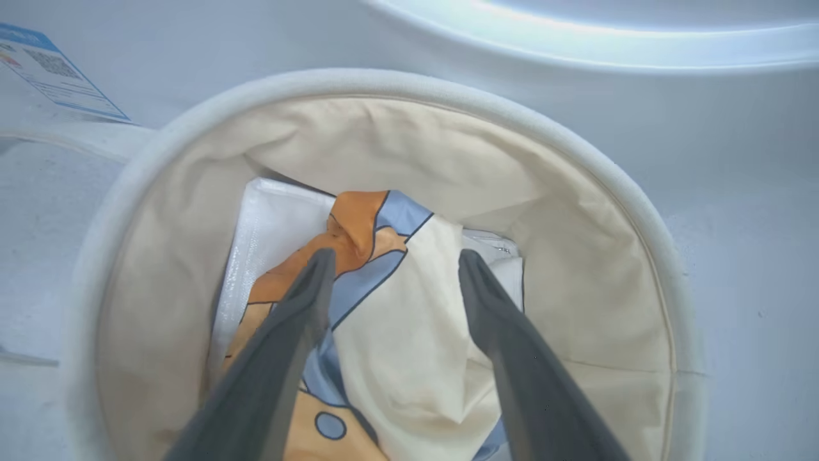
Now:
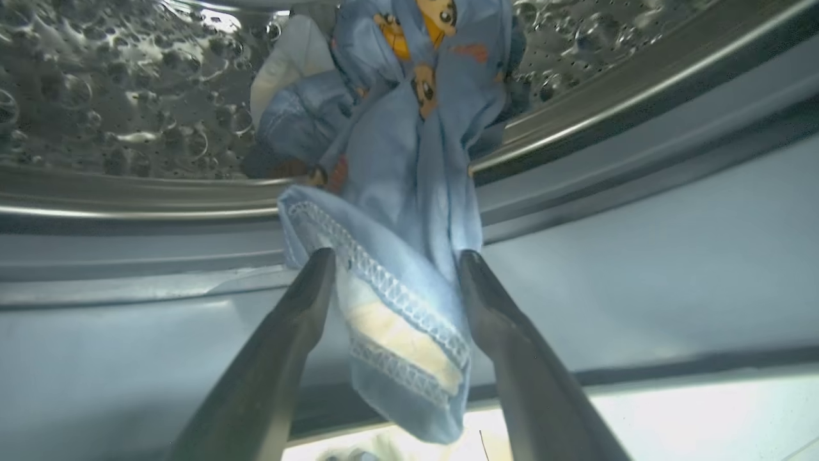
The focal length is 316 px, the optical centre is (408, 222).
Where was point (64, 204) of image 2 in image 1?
out of view
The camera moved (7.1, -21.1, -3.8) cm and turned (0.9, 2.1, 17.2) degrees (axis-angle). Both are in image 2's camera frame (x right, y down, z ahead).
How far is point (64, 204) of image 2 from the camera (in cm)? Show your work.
Match in image 1: out of view, so can't triangulate
Depth ≈ 11.3 cm
